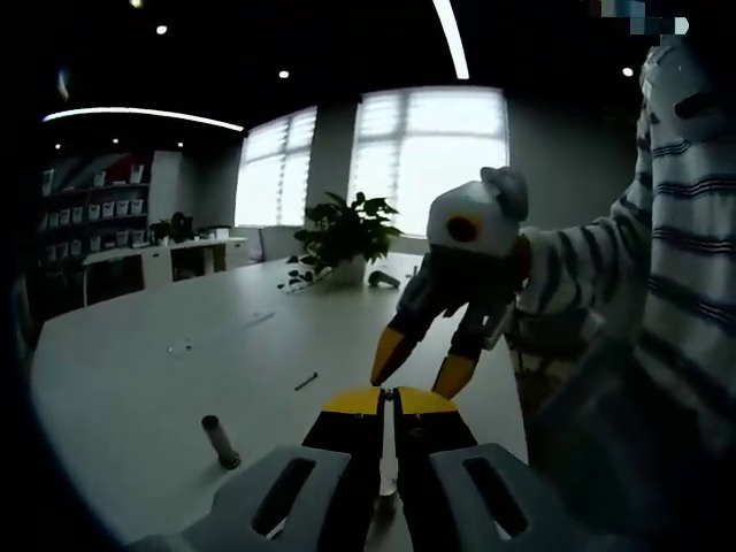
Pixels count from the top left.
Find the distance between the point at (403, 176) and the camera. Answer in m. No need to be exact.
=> 2.5 metres.
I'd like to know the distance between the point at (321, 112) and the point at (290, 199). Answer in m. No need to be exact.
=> 1.3 metres.
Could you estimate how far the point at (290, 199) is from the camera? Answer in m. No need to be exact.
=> 3.1 metres.
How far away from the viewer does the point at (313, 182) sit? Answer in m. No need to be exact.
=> 2.8 metres.
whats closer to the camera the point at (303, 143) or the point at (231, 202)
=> The point at (303, 143).
